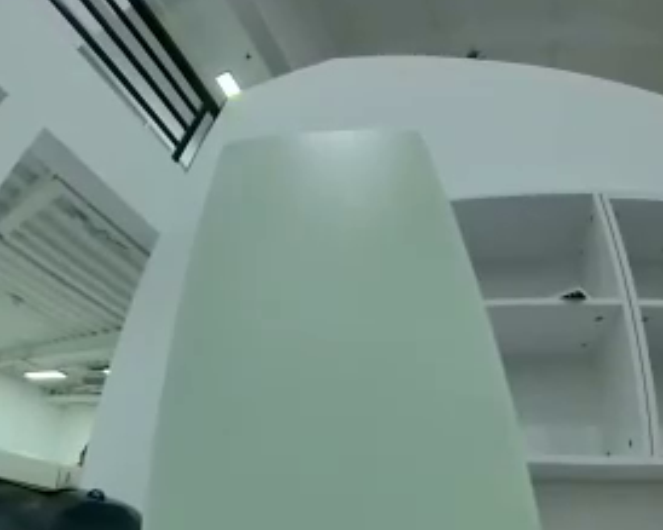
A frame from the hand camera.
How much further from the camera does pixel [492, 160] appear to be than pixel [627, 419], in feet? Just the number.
2.7

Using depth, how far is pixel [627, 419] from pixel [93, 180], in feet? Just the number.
6.9

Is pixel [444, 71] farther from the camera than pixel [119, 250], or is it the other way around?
pixel [119, 250]

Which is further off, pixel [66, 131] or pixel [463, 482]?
pixel [66, 131]

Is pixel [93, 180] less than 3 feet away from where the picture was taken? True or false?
False.

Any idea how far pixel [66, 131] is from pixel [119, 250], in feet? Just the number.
3.4

